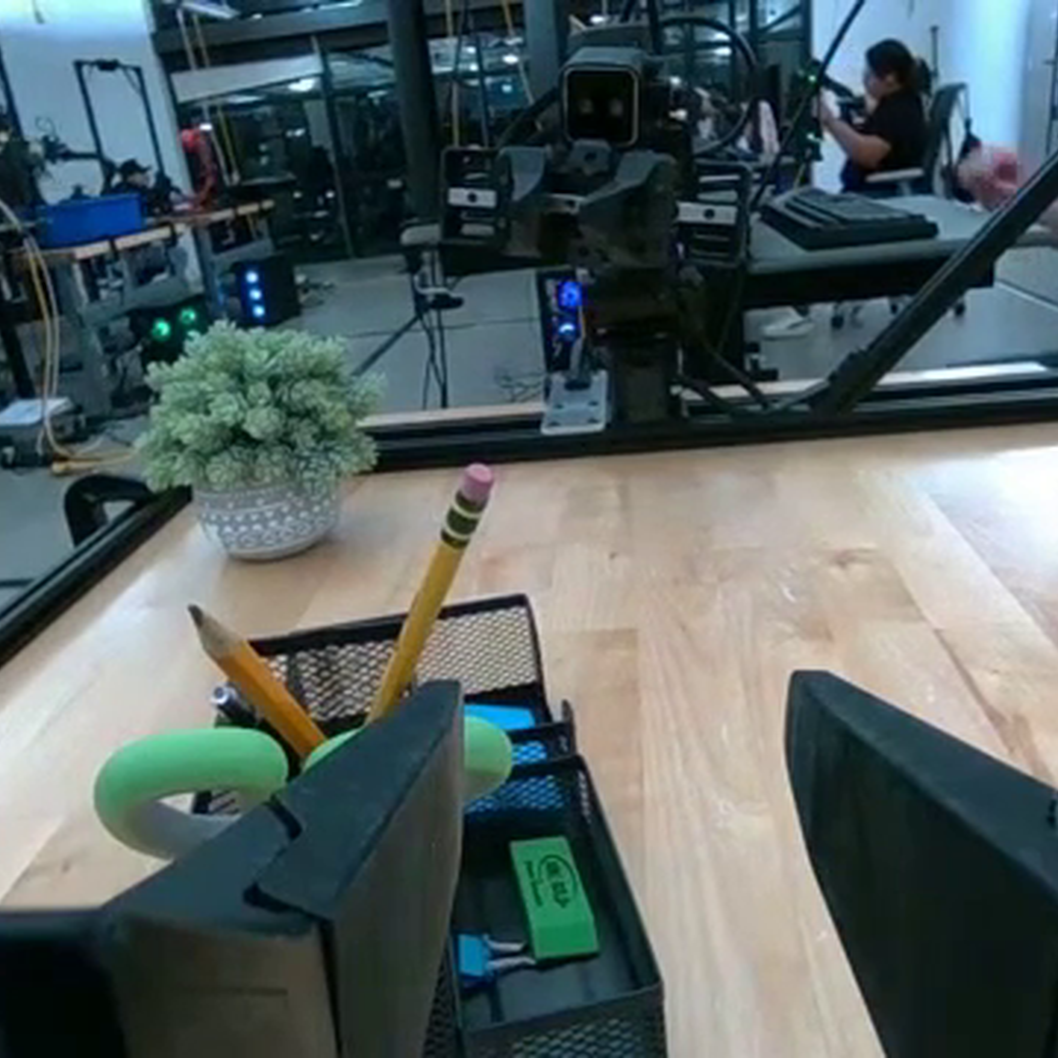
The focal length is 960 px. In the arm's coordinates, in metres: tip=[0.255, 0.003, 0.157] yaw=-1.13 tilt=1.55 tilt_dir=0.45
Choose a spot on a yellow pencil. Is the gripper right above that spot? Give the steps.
Yellow pencil: pixel (439, 589)
Going straight down, the gripper lands: below the image
Error right in the image ≈ -0.038 m
Error up in the image ≈ 0.123 m
Image right, in the arm's axes = (cos(yaw), sin(yaw)) = (cos(-1.13), sin(-1.13)) = (0.427, -0.904)
Image up, in the arm's axes = (-sin(yaw), cos(yaw)) = (0.904, 0.427)
Move = error right × image right + error up × image up = -0.038 × (0.427, -0.904) + 0.123 × (0.904, 0.427) = (0.095, 0.087) m
New position = tip + move = (0.255, 0.003) + (0.095, 0.087) = (0.350, 0.090) m
Length of the move = √(0.095² + 0.087²) = 0.129 m
Lined up (within 0.02 m)? 0.129 ≥ 0.02, so no
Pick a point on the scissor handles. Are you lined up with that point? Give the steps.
Scissor handles: pixel (174, 780)
Going straight down, the gripper lands: below the image
Error right in the image ≈ -0.070 m
Error up in the image ≈ 0.032 m
Image right, in the arm's axes = (cos(yaw), sin(yaw)) = (cos(-1.13), sin(-1.13)) = (0.427, -0.904)
Image up, in the arm's axes = (-sin(yaw), cos(yaw)) = (0.904, 0.427)
Move = error right × image right + error up × image up = -0.070 × (0.427, -0.904) + 0.032 × (0.904, 0.427) = (-0.001, 0.077) m
New position = tip + move = (0.255, 0.003) + (-0.001, 0.077) = (0.254, 0.080) m
Length of the move = √((-0.001)² + 0.077²) = 0.077 m
Lined up (within 0.02 m)? 0.077 ≥ 0.02, so no
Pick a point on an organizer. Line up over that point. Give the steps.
Organizer: pixel (580, 841)
Going straight down, the gripper lands: below the image
Error right in the image ≈ -0.010 m
Error up in the image ≈ 0.180 m
Image right, in the arm's axes = (cos(yaw), sin(yaw)) = (cos(-1.13), sin(-1.13)) = (0.427, -0.904)
Image up, in the arm's axes = (-sin(yaw), cos(yaw)) = (0.904, 0.427)
Move = error right × image right + error up × image up = -0.010 × (0.427, -0.904) + 0.180 × (0.904, 0.427) = (0.158, 0.086) m
New position = tip + move = (0.255, 0.003) + (0.158, 0.086) = (0.413, 0.089) m
Length of the move = √(0.158² + 0.086²) = 0.180 m
Lined up already (within 0.02 m)? 0.180 ≥ 0.02, so no
